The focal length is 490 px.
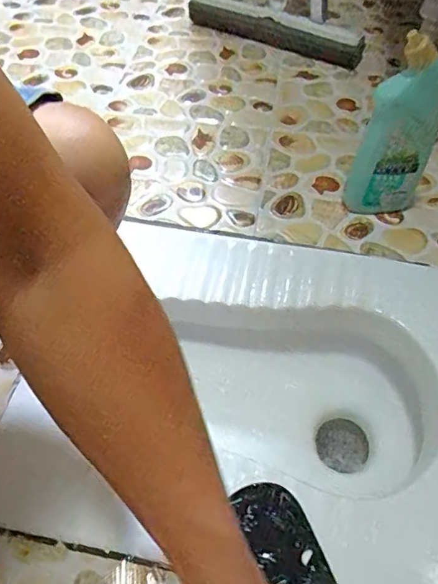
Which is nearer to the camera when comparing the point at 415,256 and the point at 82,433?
the point at 82,433

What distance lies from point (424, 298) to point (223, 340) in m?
0.27

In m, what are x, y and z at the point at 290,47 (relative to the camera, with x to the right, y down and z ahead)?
(0.151, -0.514, 1.037)

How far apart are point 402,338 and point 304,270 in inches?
6.16

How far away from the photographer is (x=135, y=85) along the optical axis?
935 mm

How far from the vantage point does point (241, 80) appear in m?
0.95

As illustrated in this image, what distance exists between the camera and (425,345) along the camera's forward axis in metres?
0.57

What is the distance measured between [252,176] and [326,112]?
8.83 inches

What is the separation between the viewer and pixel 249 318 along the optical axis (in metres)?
0.63

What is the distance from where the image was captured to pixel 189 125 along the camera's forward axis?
2.823 ft

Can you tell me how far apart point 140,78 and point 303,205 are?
44.2 centimetres

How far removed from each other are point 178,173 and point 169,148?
6.4 cm

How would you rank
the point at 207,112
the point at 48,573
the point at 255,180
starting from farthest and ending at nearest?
1. the point at 207,112
2. the point at 255,180
3. the point at 48,573

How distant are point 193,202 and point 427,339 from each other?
38.4 cm

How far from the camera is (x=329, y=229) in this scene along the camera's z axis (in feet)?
2.31

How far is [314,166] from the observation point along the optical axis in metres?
0.79

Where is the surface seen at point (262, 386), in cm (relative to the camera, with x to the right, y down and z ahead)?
(6.1, 13.1, 66.7)

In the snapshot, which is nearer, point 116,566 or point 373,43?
point 116,566

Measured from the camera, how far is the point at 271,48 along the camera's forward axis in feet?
3.41

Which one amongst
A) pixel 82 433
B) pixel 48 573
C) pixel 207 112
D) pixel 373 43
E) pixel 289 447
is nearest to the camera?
pixel 82 433

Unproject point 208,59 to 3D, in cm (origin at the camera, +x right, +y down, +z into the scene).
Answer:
(-2.0, -46.9, 99.8)

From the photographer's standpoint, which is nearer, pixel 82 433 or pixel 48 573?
pixel 82 433

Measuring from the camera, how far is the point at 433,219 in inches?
28.18
